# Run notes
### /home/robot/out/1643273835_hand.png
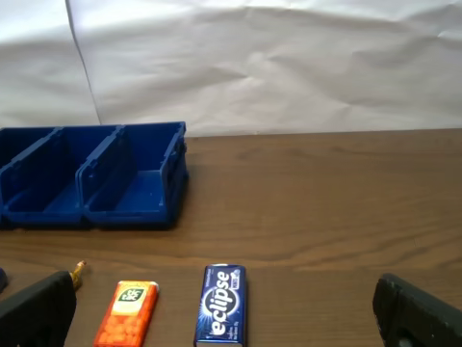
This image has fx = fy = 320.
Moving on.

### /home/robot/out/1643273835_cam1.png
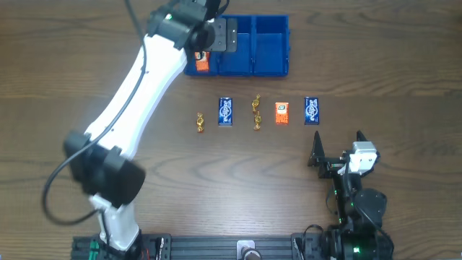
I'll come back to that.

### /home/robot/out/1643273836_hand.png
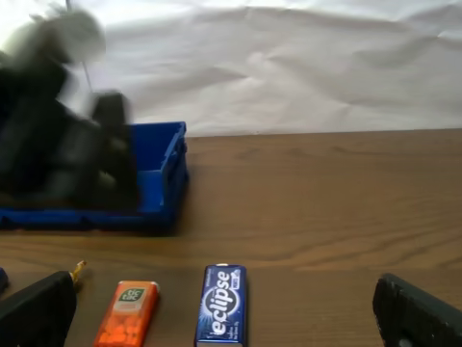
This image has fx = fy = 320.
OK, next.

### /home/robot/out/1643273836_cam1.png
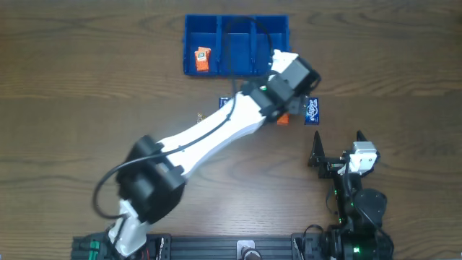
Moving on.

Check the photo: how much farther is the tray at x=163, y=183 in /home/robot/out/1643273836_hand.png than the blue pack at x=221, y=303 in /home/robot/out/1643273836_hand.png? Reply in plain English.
Compared with the blue pack at x=221, y=303 in /home/robot/out/1643273836_hand.png, the tray at x=163, y=183 in /home/robot/out/1643273836_hand.png is farther from the lens by 3.6 inches.
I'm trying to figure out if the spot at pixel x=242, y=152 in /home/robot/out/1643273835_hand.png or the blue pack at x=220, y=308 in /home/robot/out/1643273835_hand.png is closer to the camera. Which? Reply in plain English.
Of the spot at pixel x=242, y=152 in /home/robot/out/1643273835_hand.png and the blue pack at x=220, y=308 in /home/robot/out/1643273835_hand.png, nearest the camera position is the blue pack at x=220, y=308 in /home/robot/out/1643273835_hand.png.
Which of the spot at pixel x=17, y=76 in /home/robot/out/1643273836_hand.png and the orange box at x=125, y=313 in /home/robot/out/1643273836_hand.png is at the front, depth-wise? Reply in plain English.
From the camera's viewpoint, the closer of the spot at pixel x=17, y=76 in /home/robot/out/1643273836_hand.png and the orange box at x=125, y=313 in /home/robot/out/1643273836_hand.png is the spot at pixel x=17, y=76 in /home/robot/out/1643273836_hand.png.
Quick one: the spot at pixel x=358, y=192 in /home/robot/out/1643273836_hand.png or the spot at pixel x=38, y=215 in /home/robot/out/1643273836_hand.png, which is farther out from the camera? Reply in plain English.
Comparing how far the spot at pixel x=38, y=215 in /home/robot/out/1643273836_hand.png and the spot at pixel x=358, y=192 in /home/robot/out/1643273836_hand.png are from the camera, the farther is the spot at pixel x=358, y=192 in /home/robot/out/1643273836_hand.png.
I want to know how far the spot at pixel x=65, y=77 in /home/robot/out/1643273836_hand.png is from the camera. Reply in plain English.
The distance from the camera to the spot at pixel x=65, y=77 in /home/robot/out/1643273836_hand.png is 6.3 inches.
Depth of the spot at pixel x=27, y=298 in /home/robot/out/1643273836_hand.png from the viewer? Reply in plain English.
The scene depth at the spot at pixel x=27, y=298 in /home/robot/out/1643273836_hand.png is 2.9 inches.
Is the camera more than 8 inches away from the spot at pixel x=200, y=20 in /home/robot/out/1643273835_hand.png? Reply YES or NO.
YES
